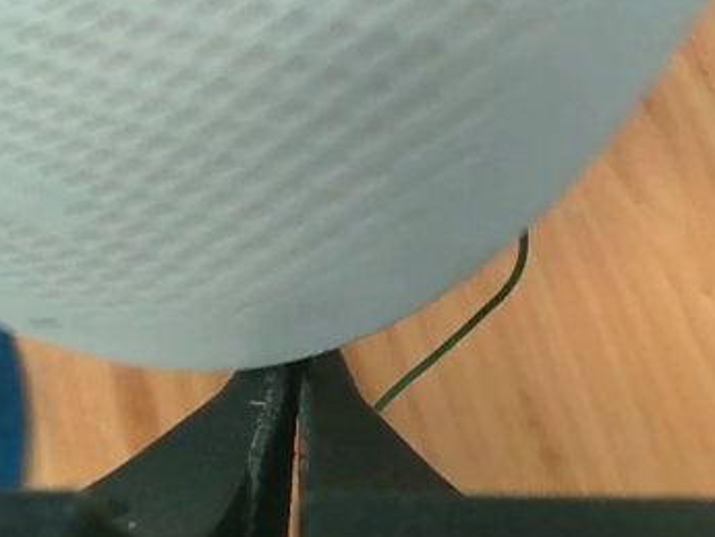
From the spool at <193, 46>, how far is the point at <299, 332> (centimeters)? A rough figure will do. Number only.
4
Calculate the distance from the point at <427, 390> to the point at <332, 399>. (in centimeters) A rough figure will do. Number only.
31
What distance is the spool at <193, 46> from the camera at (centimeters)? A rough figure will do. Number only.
8
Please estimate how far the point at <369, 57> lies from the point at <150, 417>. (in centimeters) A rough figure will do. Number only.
33
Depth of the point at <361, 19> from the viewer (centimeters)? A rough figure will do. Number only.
8
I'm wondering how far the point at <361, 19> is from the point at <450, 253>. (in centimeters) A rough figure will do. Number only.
3
